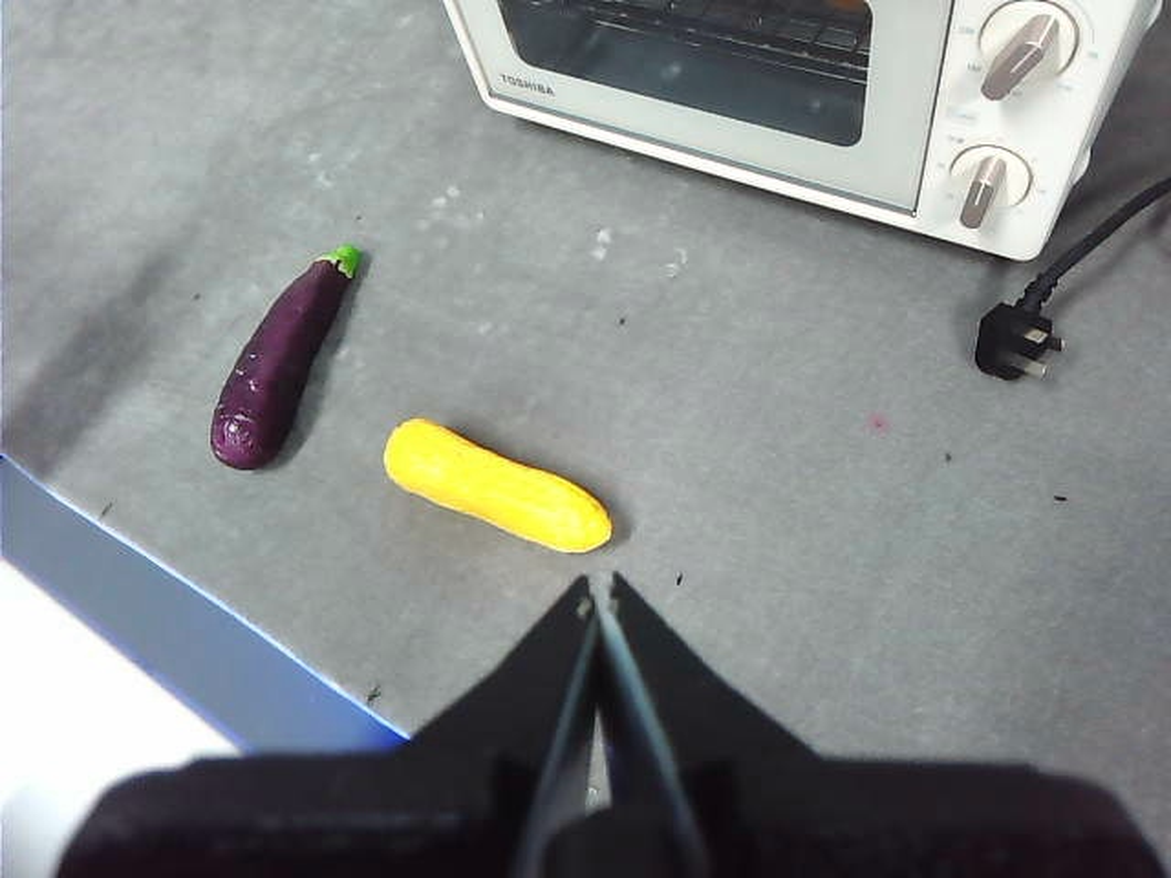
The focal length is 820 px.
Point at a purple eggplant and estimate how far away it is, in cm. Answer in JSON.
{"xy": [253, 416], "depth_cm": 46.7}
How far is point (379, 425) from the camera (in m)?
0.489
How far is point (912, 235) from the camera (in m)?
0.480
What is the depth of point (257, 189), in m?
0.605
